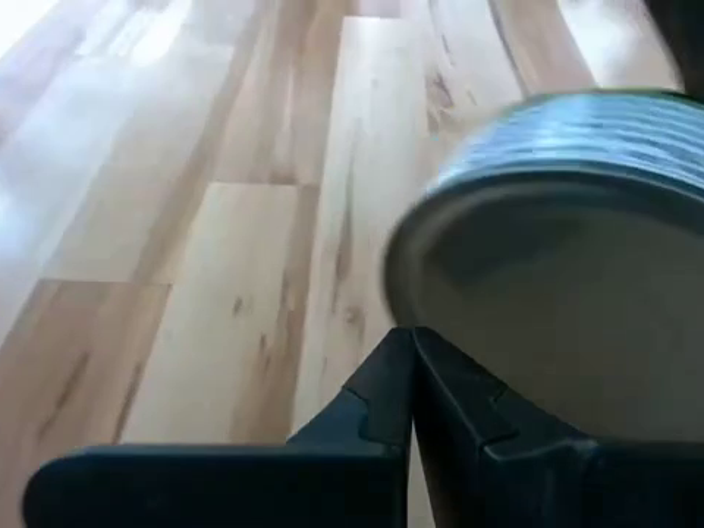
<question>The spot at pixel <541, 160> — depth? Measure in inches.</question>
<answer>3.0</answer>
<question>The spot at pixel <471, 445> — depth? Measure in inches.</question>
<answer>2.4</answer>
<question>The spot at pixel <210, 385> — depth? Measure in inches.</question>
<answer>5.3</answer>
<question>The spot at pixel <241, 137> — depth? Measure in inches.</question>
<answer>8.0</answer>
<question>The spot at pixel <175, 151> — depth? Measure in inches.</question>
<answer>7.8</answer>
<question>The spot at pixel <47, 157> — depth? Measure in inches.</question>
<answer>7.6</answer>
